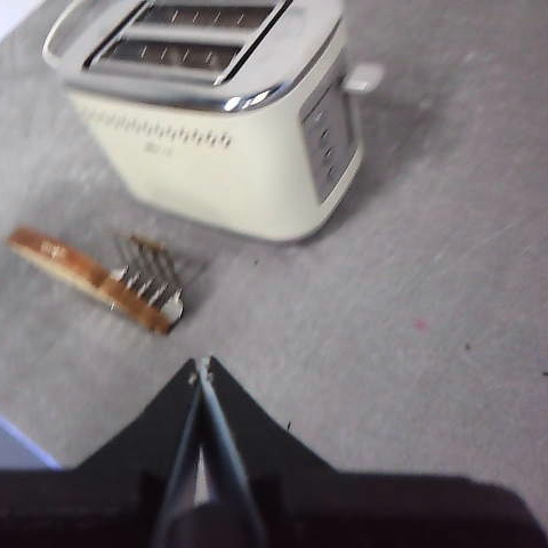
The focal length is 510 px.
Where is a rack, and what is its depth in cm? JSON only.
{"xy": [153, 280], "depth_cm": 52.8}
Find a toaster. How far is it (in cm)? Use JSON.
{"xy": [216, 109], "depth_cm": 37.1}
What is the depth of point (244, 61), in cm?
38.4
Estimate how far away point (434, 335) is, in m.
0.41
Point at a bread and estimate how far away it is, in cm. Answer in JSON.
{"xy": [85, 275], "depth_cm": 39.1}
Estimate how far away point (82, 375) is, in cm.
49.2
